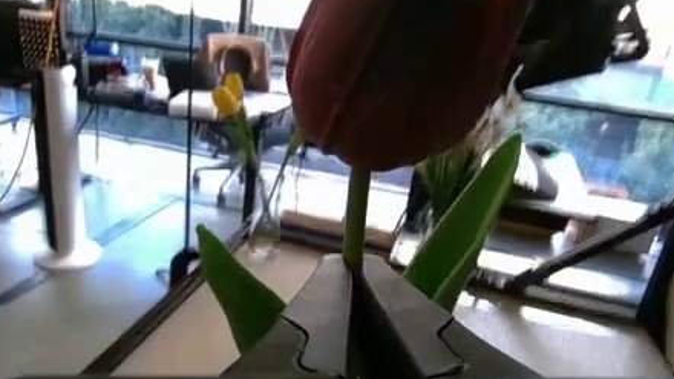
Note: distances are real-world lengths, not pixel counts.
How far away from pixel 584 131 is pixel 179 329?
3249 millimetres

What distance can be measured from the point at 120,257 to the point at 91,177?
45.10 inches

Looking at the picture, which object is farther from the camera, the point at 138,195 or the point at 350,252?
the point at 138,195

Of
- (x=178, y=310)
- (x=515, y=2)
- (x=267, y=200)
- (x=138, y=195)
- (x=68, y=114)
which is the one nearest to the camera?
(x=515, y=2)

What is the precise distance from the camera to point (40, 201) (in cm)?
279.9

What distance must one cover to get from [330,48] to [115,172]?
368.3 cm

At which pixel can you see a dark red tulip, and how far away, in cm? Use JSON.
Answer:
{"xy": [411, 40], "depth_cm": 7.8}

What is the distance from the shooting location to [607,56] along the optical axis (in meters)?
0.426

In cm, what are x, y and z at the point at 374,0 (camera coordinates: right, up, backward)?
(0.6, 2.9, -7.7)

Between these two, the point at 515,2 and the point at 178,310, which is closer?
the point at 515,2

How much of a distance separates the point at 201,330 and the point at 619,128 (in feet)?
10.804

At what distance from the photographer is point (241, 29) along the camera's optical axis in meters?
3.439

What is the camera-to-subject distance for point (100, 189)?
10.158 ft

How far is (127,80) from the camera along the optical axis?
8.330ft

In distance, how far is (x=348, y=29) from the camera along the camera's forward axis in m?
0.080

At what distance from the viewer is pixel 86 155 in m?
3.529

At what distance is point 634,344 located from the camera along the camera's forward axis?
79.8 cm

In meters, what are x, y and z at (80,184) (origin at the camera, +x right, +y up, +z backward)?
(-1.201, 0.021, -2.248)
